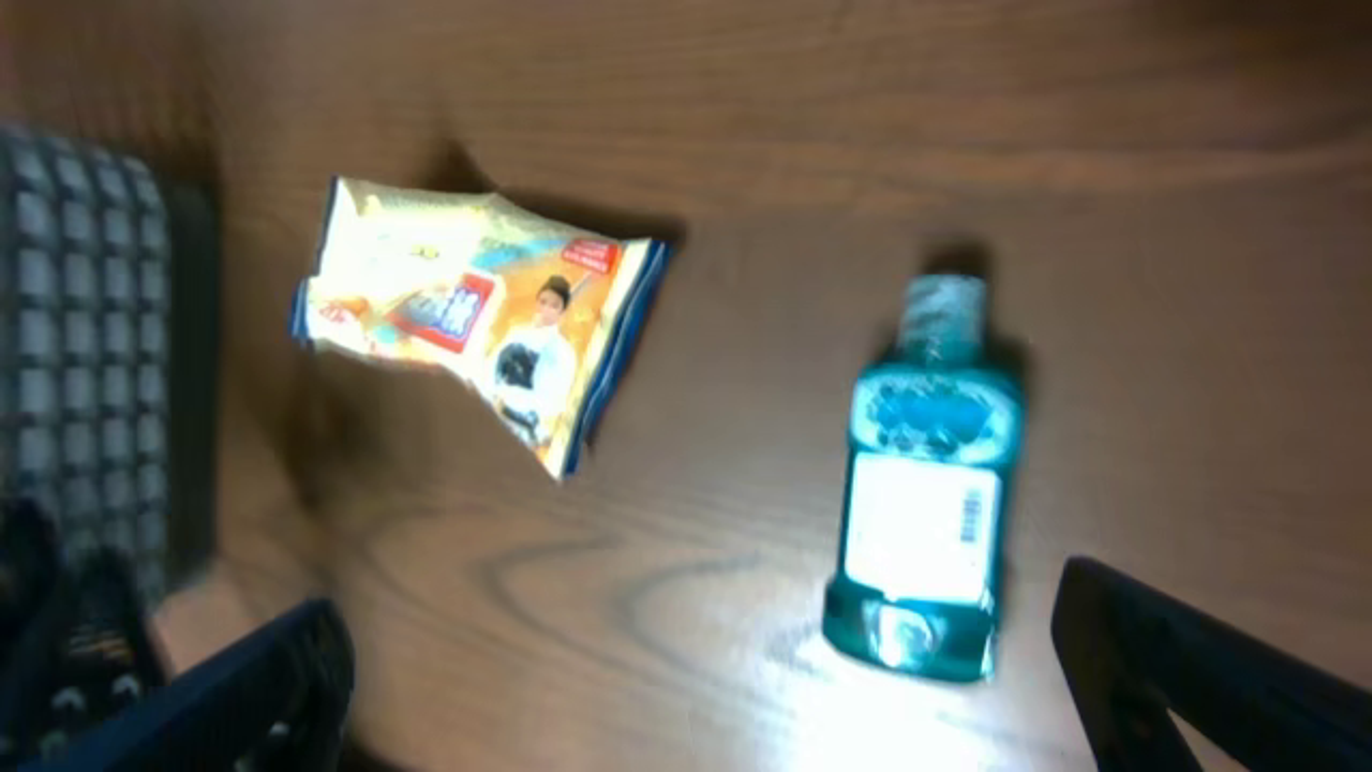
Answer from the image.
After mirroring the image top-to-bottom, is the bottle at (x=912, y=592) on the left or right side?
right

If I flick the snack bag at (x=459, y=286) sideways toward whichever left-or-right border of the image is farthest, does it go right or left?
right

